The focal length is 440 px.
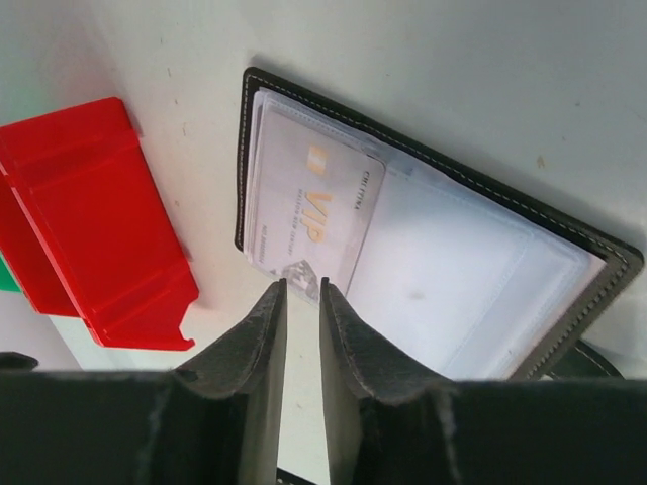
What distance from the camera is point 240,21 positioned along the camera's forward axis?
0.589ft

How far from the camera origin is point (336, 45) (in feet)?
0.519

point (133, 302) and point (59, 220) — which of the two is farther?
point (133, 302)

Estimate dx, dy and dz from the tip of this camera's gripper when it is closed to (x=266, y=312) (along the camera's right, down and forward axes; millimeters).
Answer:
(-7, 1, -39)

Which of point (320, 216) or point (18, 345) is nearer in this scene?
point (320, 216)

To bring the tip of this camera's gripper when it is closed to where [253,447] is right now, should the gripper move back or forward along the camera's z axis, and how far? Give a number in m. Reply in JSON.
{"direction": "back", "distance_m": 0.093}

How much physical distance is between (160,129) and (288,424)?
0.228 meters

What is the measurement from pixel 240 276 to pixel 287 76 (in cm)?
13.5

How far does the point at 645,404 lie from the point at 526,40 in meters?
0.116

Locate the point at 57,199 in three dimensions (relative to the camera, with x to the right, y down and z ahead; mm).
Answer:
(-145, -23, 230)

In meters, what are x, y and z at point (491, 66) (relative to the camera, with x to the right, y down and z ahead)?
(0.050, -0.052, 0.130)

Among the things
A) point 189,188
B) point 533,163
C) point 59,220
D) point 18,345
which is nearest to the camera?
point 533,163

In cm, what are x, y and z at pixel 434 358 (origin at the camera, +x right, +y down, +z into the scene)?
(4.7, 4.9, 18.6)

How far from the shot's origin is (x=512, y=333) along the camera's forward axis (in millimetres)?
156

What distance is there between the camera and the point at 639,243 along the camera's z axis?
128 millimetres

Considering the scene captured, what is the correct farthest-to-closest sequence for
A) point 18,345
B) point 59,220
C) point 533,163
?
point 18,345, point 59,220, point 533,163

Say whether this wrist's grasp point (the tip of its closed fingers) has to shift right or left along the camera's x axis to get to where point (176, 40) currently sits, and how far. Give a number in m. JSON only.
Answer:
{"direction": "left", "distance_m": 0.064}

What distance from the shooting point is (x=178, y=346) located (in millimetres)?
299

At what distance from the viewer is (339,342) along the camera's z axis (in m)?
0.092

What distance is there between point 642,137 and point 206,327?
0.297 meters

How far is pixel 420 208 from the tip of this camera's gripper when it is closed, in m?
0.051

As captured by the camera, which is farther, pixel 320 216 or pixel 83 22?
pixel 83 22

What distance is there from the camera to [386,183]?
159 millimetres

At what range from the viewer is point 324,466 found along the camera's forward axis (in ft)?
1.059

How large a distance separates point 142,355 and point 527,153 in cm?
46.7

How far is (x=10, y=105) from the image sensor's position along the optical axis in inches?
15.00

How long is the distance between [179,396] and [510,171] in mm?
133
